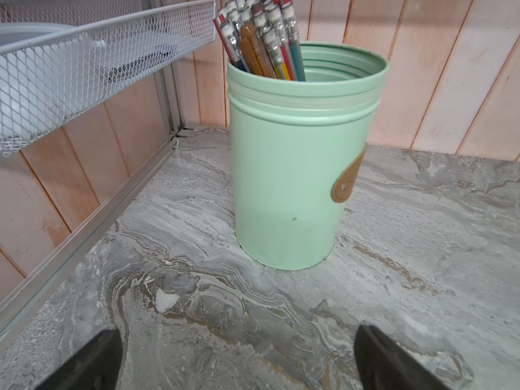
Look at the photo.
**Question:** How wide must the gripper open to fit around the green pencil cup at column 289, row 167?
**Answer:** I'd put it at 9.5 cm.

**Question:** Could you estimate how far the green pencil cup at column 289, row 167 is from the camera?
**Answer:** About 16.6 cm from the camera.

